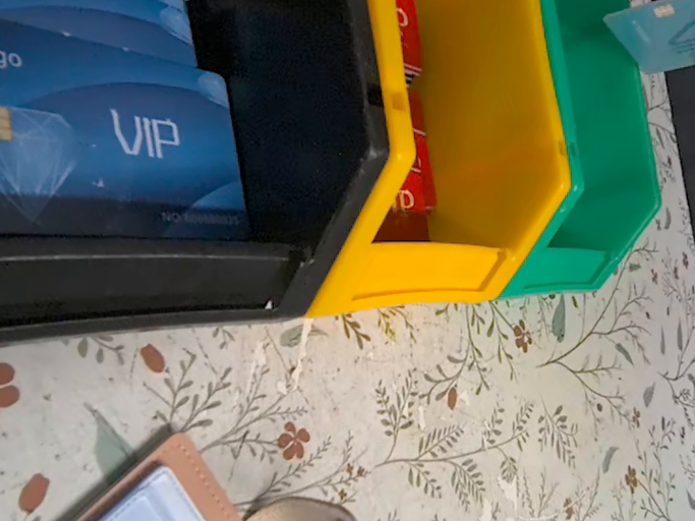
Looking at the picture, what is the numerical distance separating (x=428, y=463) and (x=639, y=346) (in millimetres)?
281

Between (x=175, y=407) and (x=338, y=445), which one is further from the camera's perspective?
(x=338, y=445)

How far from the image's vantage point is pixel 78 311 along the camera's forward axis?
185mm

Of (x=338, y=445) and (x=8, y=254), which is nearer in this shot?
(x=8, y=254)

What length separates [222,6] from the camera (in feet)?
0.830

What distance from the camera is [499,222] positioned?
1.021ft

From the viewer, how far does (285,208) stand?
0.754ft

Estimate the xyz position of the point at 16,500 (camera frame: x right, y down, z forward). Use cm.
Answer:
(-8.6, 6.1, 19.8)

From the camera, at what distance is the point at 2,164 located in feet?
0.629

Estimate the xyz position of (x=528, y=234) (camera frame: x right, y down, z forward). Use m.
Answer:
(0.084, -0.010, 0.303)

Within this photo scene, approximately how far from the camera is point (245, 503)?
0.246 m

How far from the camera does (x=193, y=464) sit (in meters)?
0.229

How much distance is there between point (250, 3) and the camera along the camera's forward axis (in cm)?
24.2

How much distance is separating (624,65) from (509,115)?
0.131 m

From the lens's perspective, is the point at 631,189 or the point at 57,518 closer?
the point at 57,518

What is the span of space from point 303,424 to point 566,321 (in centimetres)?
23.4

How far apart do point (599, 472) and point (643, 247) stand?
0.680 ft

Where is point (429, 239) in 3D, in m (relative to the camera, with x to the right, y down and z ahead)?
(0.042, -0.008, 0.325)

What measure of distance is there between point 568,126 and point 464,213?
61mm

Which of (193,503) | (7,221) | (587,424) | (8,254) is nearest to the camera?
(8,254)

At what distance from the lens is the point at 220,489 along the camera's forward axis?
234 millimetres

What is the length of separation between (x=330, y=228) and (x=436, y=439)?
146 mm

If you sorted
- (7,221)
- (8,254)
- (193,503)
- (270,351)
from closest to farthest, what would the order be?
(8,254), (7,221), (193,503), (270,351)
